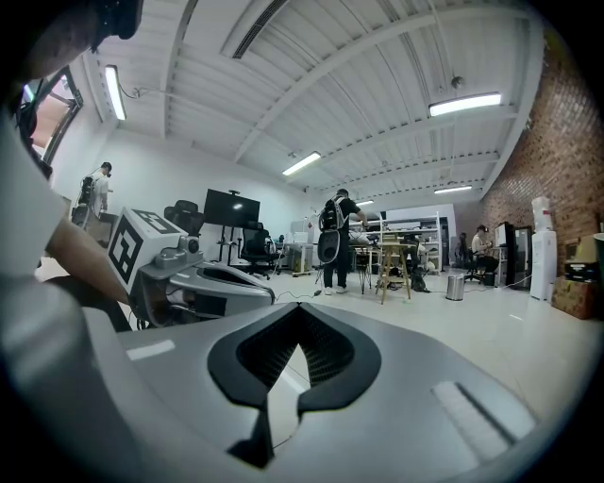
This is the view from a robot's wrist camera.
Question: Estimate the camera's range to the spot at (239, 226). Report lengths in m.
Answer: 3.07

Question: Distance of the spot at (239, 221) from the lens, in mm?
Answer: 3066

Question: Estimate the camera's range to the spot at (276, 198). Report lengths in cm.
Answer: 420

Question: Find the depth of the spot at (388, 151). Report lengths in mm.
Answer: 2705

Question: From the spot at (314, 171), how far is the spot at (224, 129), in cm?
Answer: 259

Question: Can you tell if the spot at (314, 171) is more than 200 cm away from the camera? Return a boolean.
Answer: True

